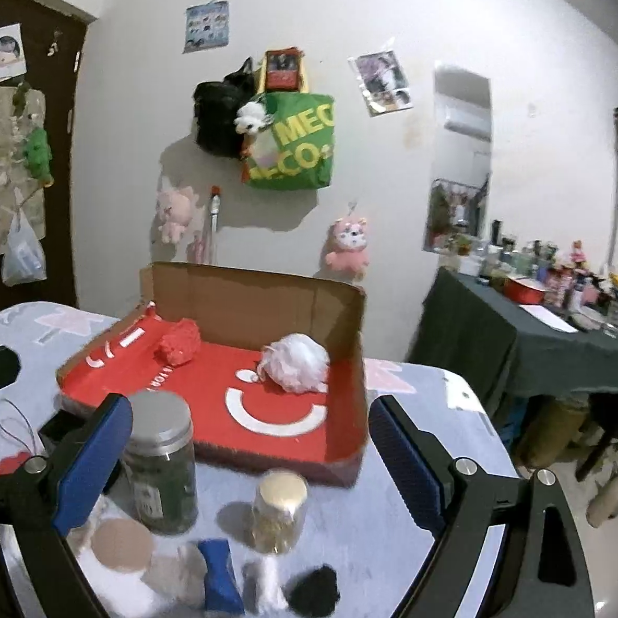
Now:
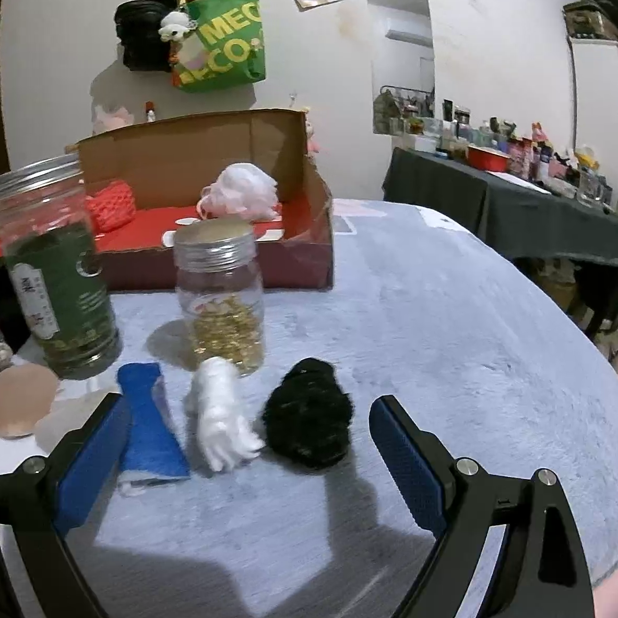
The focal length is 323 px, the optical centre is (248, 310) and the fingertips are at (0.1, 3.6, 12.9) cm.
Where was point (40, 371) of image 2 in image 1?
[138, 528]
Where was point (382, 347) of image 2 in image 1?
[376, 551]
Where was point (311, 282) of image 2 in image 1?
[340, 482]
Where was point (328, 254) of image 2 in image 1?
[356, 468]
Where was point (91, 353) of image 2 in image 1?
[178, 524]
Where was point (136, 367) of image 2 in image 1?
[214, 544]
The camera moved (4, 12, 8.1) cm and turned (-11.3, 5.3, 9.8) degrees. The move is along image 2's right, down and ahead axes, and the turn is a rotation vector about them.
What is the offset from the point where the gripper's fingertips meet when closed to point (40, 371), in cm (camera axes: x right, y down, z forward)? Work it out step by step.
Match in image 1: (138, 528)
Lens distortion: too large to triangulate
Estimated depth ≈ 16.4 cm
Right of the camera ≈ -12.6 cm
Down from the camera ≈ 3.8 cm
Offset = (right, down, depth) - fingertips = (-12.6, 3.8, 16.4) - (0.1, 3.6, 12.9) = (-12.7, 0.2, 3.5) cm
Would closing now pinch that exact spot? no
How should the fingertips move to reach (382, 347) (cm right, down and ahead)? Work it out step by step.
Match in image 1: (376, 551)
Lens distortion: too large to triangulate
Estimated depth ≈ 18.0 cm
Right of the camera ≈ 8.0 cm
Down from the camera ≈ 2.2 cm
Offset = (right, down, depth) - fingertips = (8.0, 2.2, 18.0) - (0.1, 3.6, 12.9) = (7.9, -1.4, 5.1) cm
Would closing now pinch that exact spot? no
